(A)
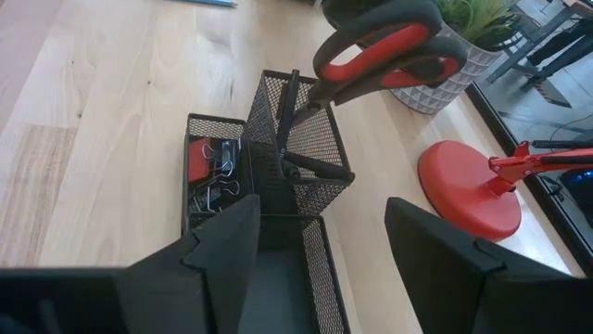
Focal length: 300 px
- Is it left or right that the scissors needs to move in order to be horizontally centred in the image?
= left
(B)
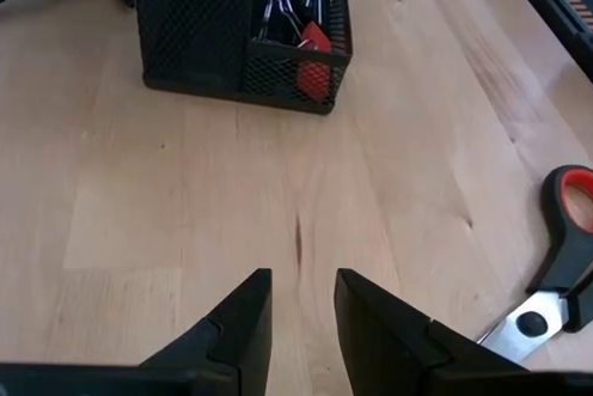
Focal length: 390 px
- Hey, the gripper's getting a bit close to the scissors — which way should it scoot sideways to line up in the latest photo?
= right
